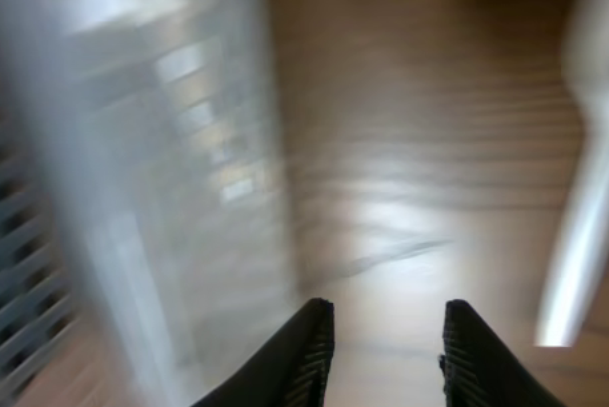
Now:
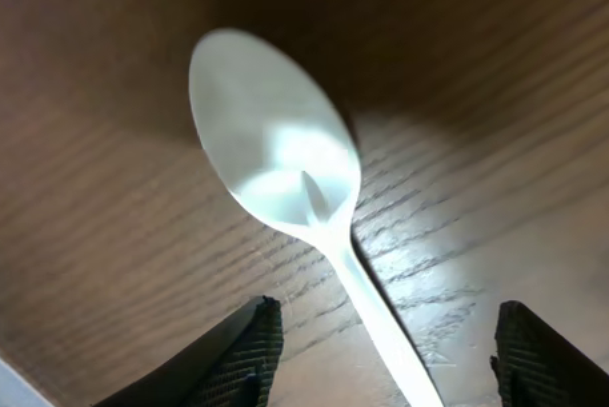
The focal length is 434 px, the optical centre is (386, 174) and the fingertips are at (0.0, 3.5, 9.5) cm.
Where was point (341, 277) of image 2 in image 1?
[592, 154]
